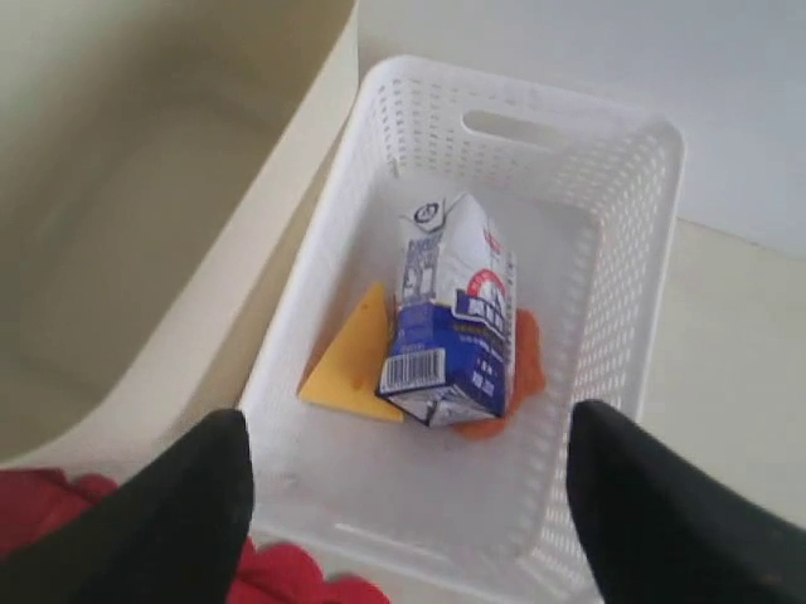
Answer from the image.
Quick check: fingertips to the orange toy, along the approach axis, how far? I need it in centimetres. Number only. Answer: 16.6
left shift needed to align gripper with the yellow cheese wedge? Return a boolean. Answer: true
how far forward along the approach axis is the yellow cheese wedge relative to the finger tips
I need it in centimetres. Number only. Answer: 15.7
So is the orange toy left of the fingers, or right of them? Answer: right
